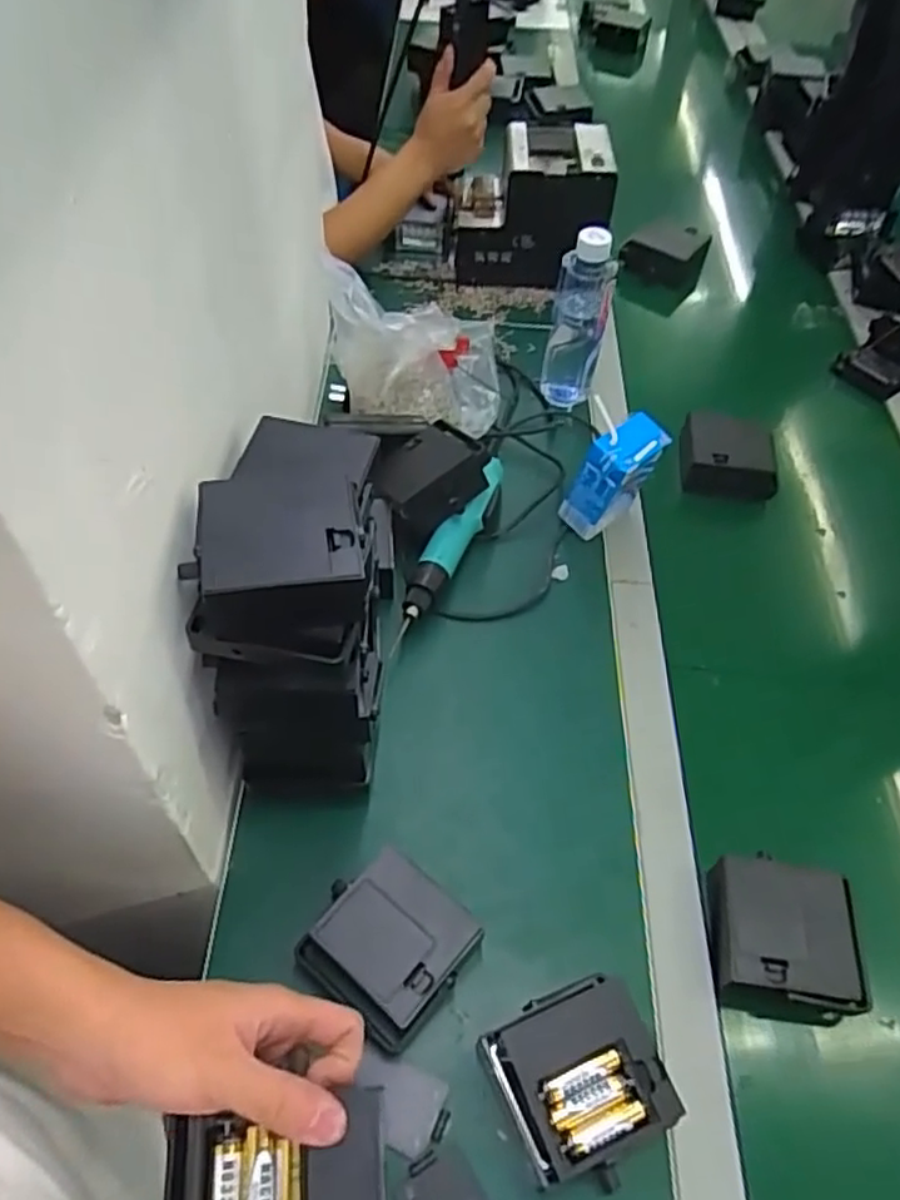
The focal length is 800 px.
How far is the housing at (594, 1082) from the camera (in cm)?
47.4
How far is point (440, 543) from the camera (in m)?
0.695
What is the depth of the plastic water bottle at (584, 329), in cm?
82.1
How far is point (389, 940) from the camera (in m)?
0.494
